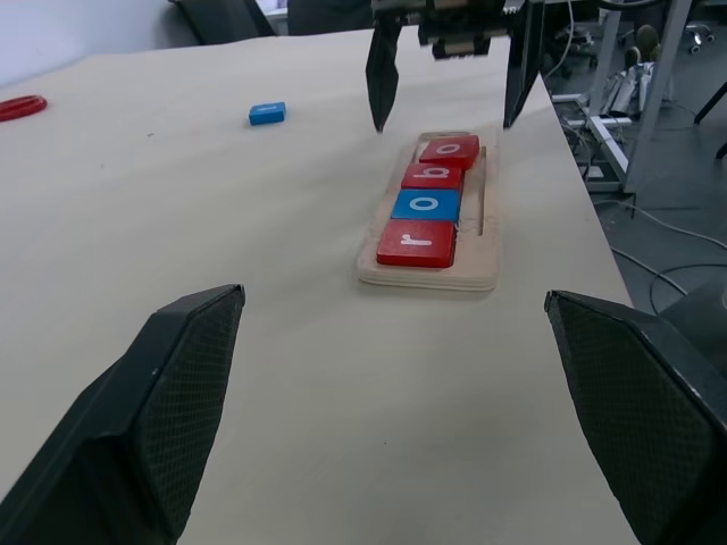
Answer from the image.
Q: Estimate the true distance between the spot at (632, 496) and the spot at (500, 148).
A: 24.5 centimeters
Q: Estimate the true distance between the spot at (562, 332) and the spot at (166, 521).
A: 8.2 centimeters
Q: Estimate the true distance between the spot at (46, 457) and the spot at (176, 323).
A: 2.5 centimeters
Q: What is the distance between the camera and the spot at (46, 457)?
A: 5.5 centimeters
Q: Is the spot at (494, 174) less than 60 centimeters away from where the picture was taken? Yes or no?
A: yes
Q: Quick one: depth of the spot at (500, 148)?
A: 28.1 centimeters
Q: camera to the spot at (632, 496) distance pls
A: 7.1 centimeters
